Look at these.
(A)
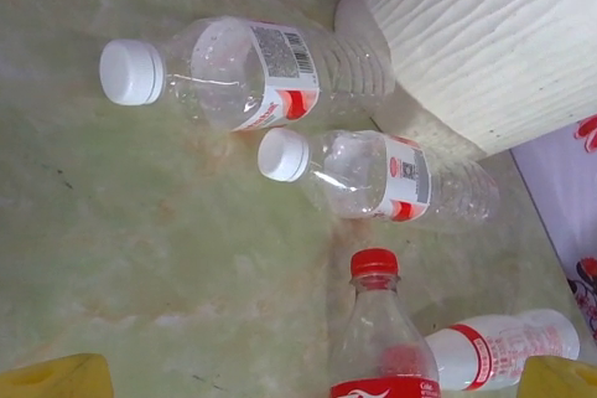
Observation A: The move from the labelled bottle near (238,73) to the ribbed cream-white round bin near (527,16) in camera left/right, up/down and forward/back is 8 inches right, 2 inches up and 3 inches forward.
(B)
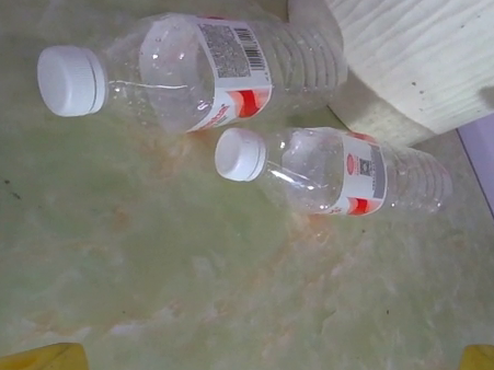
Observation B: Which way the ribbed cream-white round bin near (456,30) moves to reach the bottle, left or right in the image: left.
